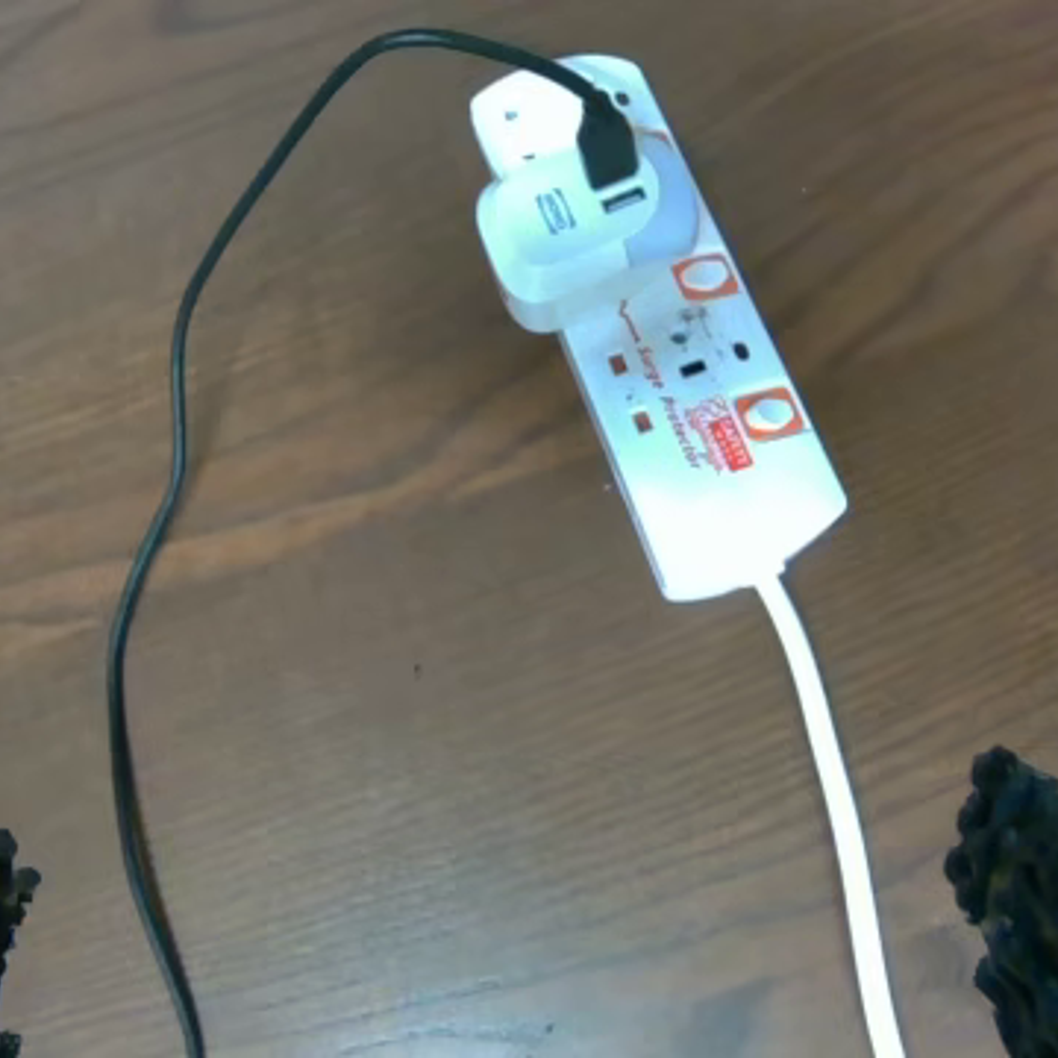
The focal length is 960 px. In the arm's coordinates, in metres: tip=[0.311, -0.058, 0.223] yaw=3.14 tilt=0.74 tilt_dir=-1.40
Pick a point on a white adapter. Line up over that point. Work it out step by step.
White adapter: pixel (609, 260)
Spot straight below the gripper: (559, 833)
Error right in the image ≈ 0.024 m
Error up in the image ≈ 0.175 m
Image right, in the arm's axes = (cos(yaw), sin(yaw)) = (cos(3.14), sin(3.14)) = (-1.000, 0.002)
Image up, in the arm's axes = (-sin(yaw), cos(yaw)) = (-0.002, -1.000)
Move = error right × image right + error up × image up = 0.024 × (-1.000, 0.002) + 0.175 × (-0.002, -1.000) = (-0.024, -0.175) m
New position = tip + move = (0.311, -0.058) + (-0.024, -0.175) = (0.287, -0.233) m
Length of the move = √((-0.024)² + (-0.175)²) = 0.177 m
Lined up already (within 0.02 m)? 0.177 ≥ 0.02, so no
